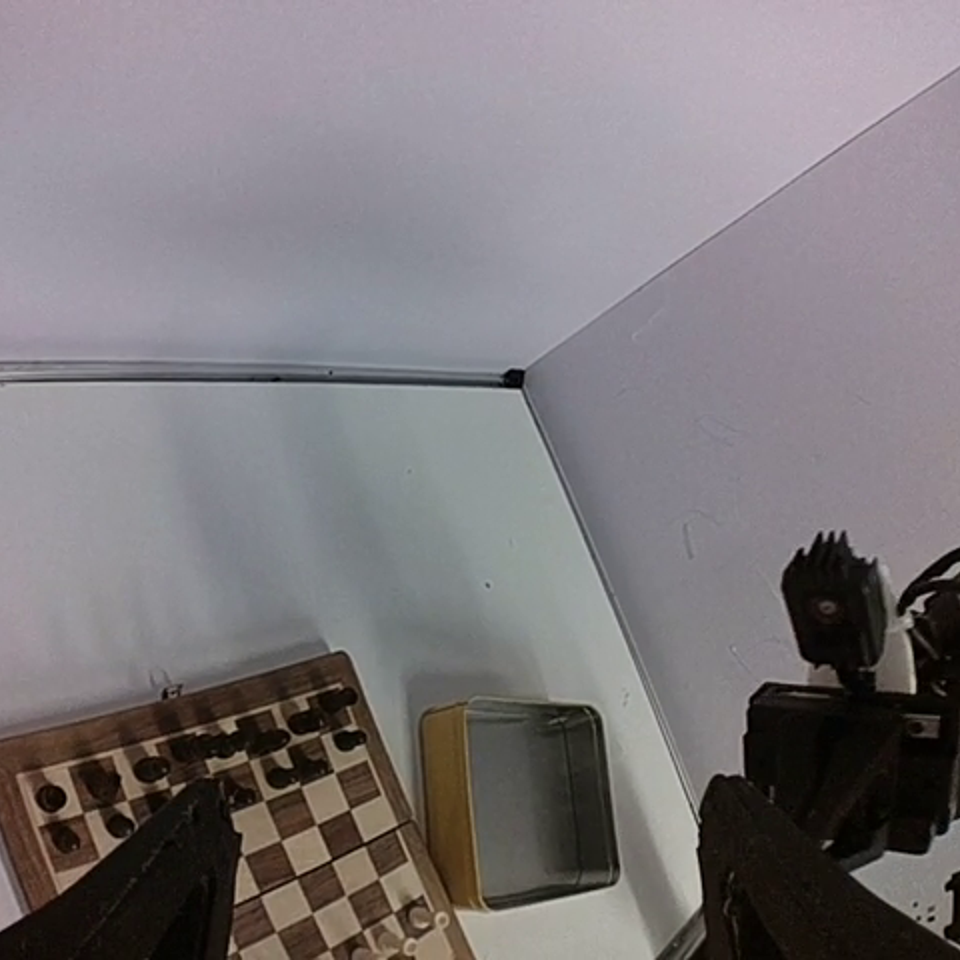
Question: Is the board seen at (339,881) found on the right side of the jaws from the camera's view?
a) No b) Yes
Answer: a) No

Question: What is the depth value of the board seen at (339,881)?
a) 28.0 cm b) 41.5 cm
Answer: b) 41.5 cm

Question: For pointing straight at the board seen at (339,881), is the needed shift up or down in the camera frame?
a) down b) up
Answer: a) down

